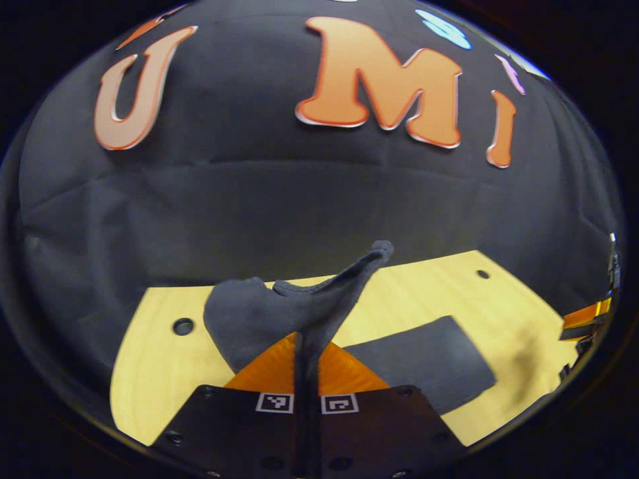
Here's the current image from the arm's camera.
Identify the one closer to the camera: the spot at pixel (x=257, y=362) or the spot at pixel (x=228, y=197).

the spot at pixel (x=257, y=362)

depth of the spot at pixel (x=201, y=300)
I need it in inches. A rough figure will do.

approximately 18in

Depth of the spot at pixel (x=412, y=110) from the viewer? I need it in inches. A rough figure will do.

approximately 13in

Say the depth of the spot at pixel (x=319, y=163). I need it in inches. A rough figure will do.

approximately 15in

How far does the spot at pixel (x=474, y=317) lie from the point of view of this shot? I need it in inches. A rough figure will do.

approximately 15in

